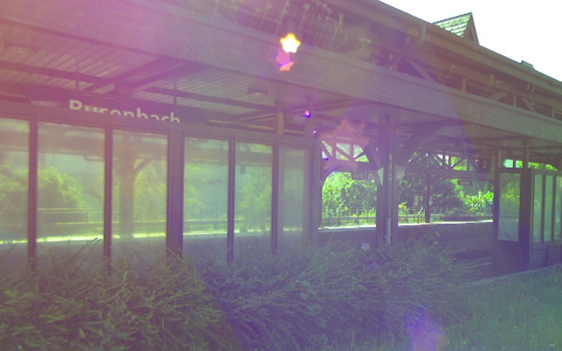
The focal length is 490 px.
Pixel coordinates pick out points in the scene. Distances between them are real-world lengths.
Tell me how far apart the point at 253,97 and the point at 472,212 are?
34906 millimetres

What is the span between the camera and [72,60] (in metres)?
5.35

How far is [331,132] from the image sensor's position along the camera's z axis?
10.1 m

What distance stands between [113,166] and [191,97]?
8.48 feet

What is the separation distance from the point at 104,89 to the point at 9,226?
14236mm

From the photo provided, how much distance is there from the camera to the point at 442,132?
32.4ft

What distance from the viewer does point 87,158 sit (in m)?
4.61

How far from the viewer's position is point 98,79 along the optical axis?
6309 mm

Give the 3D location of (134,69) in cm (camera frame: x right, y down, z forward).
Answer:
(-153, -107, 548)

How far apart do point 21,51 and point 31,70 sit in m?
1.21

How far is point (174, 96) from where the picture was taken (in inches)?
262

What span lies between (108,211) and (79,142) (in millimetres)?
635

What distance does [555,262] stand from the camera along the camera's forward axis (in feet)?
34.8

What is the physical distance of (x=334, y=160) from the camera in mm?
24860

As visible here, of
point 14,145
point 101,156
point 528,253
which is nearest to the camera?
point 14,145

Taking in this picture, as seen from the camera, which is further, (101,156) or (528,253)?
(528,253)

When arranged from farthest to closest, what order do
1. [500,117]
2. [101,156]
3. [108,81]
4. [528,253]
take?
[528,253]
[500,117]
[108,81]
[101,156]

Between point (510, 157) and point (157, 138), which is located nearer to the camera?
point (157, 138)

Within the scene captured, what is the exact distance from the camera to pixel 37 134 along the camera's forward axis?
14.2 ft

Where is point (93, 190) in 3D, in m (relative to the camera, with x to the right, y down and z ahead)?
(-1.66, 0.14, 4.65)

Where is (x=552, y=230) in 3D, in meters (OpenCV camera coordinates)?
(6.34, 1.21, 10.63)

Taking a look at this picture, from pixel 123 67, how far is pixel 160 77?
0.72 meters

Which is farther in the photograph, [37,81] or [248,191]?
[37,81]
